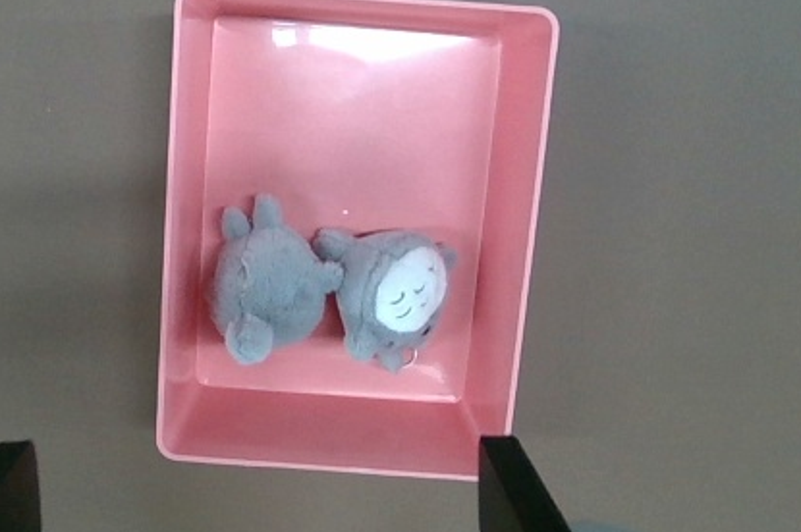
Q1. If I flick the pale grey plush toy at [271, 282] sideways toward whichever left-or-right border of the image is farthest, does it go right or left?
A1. Right

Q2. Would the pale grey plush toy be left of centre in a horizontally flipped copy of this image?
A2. No

